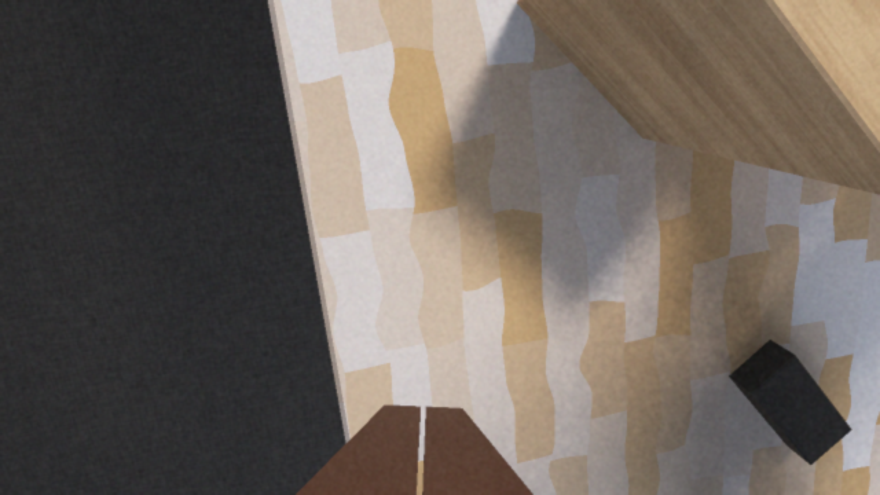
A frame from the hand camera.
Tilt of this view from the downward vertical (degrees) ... 20
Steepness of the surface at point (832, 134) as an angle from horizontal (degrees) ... 90
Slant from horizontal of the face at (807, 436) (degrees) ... 0
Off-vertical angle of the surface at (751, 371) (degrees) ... 0
